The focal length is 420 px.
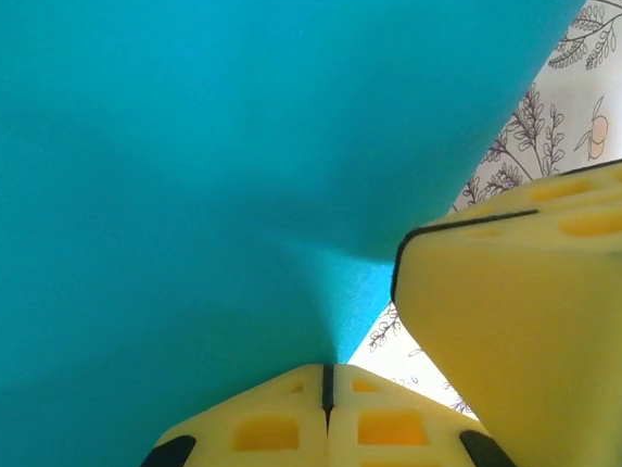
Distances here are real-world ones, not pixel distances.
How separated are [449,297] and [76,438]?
66 millimetres

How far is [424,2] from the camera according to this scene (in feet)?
0.282

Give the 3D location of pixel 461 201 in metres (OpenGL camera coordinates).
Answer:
(0.038, 0.008, -0.106)

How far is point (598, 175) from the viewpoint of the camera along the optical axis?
72mm

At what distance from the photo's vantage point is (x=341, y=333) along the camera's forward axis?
9.3 cm

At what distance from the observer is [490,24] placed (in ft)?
0.316

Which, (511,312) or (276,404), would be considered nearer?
(511,312)

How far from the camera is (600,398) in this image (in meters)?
0.043

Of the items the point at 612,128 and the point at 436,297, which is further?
the point at 612,128

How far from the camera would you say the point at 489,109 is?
0.102 meters

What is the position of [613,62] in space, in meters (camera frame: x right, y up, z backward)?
(0.093, 0.053, -0.127)

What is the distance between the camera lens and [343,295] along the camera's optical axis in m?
0.091

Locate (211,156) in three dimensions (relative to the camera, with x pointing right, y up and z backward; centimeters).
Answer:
(-1.7, 1.3, -7.2)

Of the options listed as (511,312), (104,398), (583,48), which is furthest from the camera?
(583,48)

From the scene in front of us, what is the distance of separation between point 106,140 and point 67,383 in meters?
0.040

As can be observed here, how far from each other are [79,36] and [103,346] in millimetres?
48

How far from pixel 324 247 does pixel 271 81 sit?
0.109 ft

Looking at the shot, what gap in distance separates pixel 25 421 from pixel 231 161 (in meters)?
0.053

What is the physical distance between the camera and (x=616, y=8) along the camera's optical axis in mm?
122

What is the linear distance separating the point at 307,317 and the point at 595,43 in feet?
0.379

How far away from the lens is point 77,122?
0.062m

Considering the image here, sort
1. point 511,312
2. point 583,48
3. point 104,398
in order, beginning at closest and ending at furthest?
1. point 511,312
2. point 104,398
3. point 583,48
